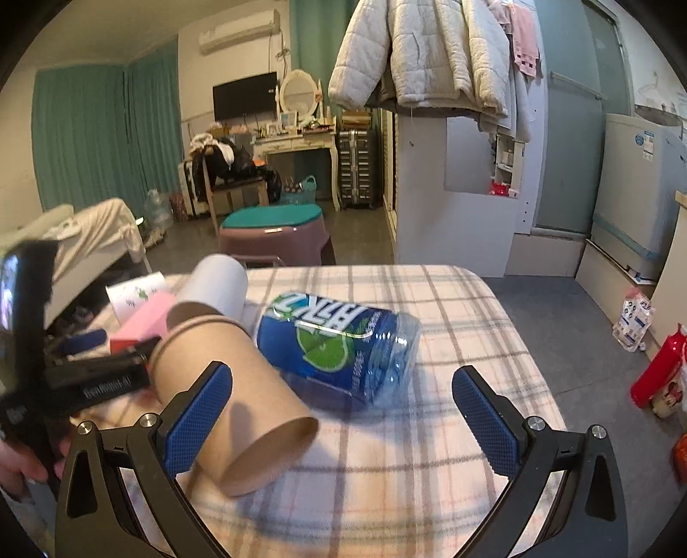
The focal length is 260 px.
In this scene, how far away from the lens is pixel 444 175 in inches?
39.24

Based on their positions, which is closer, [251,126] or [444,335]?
[444,335]

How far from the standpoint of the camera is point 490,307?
273mm

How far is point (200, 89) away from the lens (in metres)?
1.999

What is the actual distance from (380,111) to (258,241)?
6.657 ft

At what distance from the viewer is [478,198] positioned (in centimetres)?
103.4

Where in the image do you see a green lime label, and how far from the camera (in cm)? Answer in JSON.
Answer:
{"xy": [339, 344], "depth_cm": 16.3}

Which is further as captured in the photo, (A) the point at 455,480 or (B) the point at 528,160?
(B) the point at 528,160

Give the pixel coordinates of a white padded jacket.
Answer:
(421, 52)

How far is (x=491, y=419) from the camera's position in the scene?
7.0cm

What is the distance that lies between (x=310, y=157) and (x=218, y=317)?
2.394m

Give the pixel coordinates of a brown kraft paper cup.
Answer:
(232,399)

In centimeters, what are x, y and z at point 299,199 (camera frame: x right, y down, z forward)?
(-30.9, -62.9, 179.6)

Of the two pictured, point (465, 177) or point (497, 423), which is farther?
point (465, 177)

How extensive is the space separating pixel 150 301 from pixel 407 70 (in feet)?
2.959

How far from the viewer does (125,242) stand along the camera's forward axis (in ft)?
4.002

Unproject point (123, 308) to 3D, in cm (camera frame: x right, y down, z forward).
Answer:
(-24.9, 2.3, 22.3)

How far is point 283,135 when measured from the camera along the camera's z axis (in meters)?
1.983

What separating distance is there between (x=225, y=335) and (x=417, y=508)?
162 millimetres

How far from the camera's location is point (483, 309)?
0.271 metres
